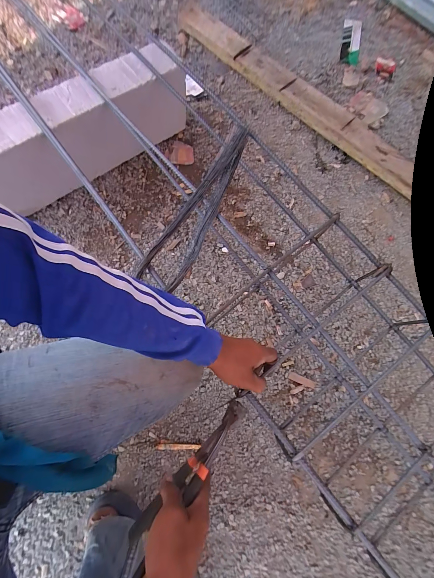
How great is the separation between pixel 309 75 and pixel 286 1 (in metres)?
0.441

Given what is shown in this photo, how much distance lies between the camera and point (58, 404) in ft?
1.086

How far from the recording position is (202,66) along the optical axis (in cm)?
92.0

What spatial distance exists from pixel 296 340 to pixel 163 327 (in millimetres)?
473

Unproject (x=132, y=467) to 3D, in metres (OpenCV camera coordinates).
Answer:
(-0.188, 0.399, 0.562)

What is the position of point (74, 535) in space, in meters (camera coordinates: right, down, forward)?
(-0.297, 0.514, 0.524)

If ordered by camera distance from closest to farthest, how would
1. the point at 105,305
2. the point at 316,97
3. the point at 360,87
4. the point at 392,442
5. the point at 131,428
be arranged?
the point at 105,305 < the point at 131,428 < the point at 392,442 < the point at 316,97 < the point at 360,87

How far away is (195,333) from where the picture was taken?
1.079 ft

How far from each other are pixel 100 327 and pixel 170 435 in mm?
440

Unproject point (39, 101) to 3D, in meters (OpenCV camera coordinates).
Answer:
(-0.382, -0.402, 0.541)

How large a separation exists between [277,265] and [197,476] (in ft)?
1.856

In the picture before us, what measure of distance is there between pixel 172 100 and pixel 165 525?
0.767 metres

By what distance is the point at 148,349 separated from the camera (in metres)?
0.327

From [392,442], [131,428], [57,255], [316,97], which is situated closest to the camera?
[57,255]

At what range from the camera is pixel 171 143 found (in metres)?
0.792

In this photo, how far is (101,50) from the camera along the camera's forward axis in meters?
0.779

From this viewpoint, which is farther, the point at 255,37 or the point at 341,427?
the point at 255,37

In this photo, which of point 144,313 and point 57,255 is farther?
point 144,313

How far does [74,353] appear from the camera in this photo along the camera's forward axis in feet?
1.199

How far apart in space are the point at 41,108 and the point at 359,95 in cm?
105.0

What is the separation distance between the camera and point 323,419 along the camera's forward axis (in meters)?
0.630

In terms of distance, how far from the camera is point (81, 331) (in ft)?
0.887
